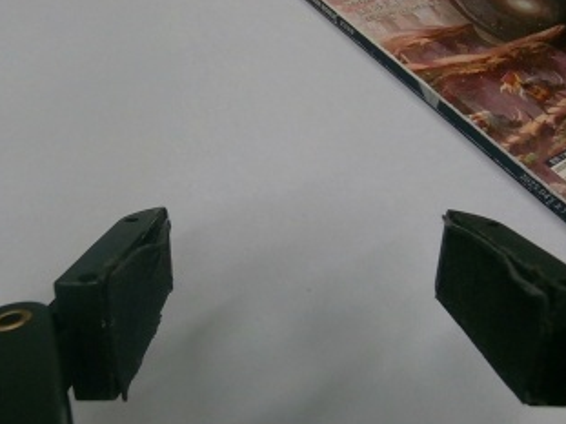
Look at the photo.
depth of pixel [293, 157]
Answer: 0.161m
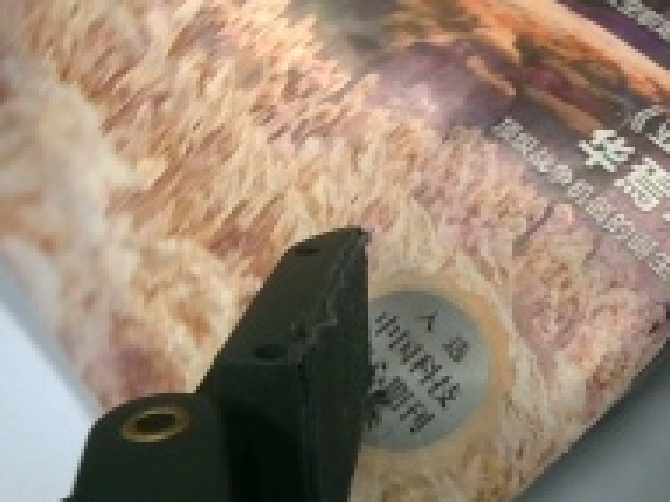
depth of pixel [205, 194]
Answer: 0.147m
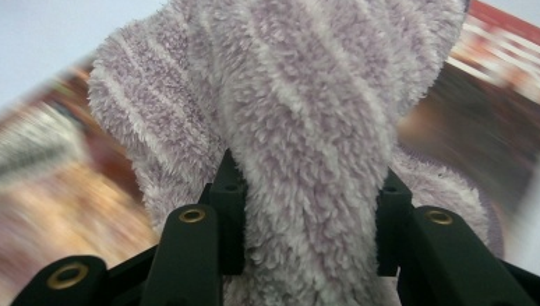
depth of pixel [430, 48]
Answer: 0.097m
